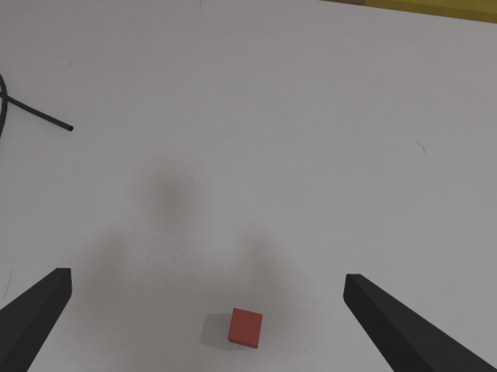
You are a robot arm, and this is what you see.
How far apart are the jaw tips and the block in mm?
141 mm
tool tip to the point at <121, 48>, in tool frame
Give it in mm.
left: 90 mm / up: 107 mm / forward: 356 mm
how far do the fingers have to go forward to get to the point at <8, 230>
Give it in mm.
200 mm
